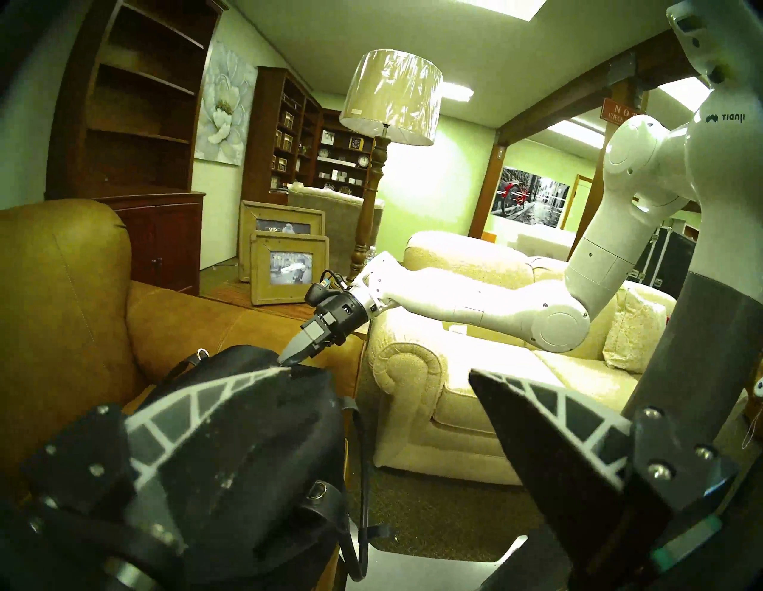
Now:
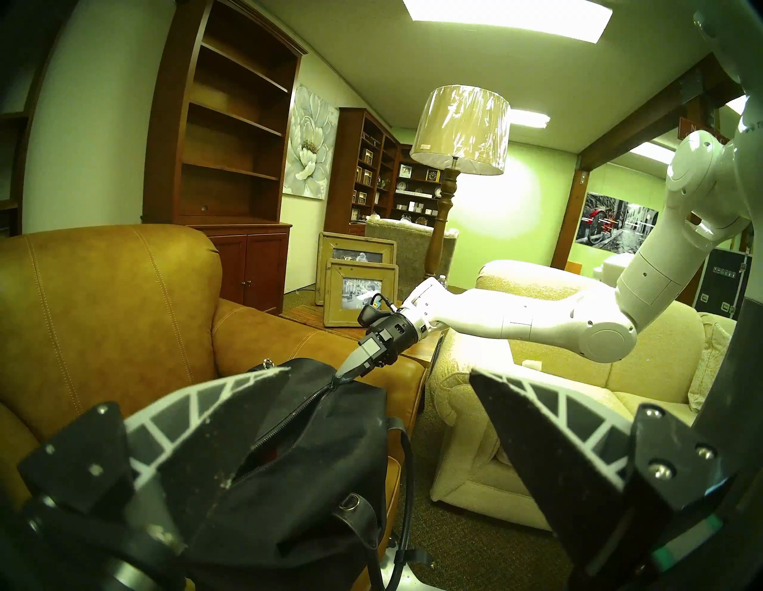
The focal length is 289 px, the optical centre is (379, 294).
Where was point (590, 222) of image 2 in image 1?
[504, 195]
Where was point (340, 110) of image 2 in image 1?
[259, 69]
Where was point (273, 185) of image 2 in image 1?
[183, 149]
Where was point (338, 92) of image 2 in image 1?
[258, 50]
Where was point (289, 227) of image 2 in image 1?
[202, 195]
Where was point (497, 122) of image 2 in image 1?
[430, 91]
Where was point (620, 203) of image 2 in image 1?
[533, 177]
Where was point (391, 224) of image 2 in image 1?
[316, 193]
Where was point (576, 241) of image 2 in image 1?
[491, 213]
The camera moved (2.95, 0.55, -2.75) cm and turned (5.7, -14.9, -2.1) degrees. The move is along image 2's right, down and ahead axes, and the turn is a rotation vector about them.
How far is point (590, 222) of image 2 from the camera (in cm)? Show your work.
Same point in image 1: (504, 195)
Lens distortion: too large to triangulate
Depth ≈ 415.3 cm
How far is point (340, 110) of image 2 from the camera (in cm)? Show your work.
Same point in image 1: (259, 69)
Lens distortion: too large to triangulate
Depth ≈ 321.7 cm
